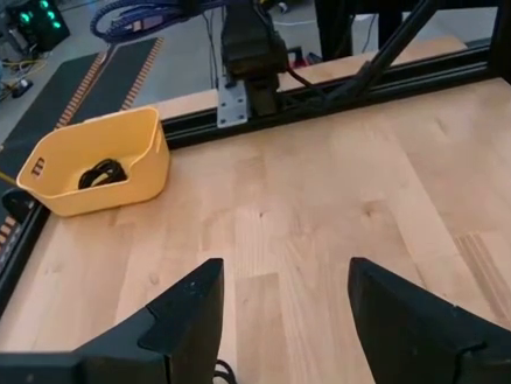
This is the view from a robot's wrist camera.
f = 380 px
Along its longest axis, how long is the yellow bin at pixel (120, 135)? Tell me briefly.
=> Somewhere around 21.6 cm.
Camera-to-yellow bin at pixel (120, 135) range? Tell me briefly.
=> Roughly 60.6 cm.
